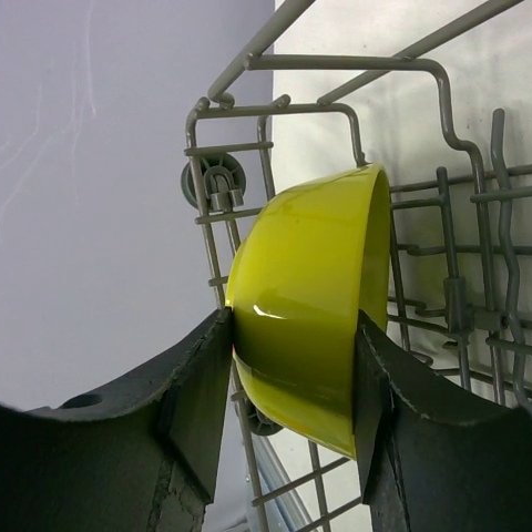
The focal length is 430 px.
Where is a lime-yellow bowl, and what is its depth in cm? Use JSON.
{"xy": [311, 263], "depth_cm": 13.4}
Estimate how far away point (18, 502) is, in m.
0.046
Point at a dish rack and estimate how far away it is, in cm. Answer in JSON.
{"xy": [213, 176], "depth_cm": 21.6}
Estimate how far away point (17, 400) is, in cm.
37.8
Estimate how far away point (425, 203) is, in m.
0.193
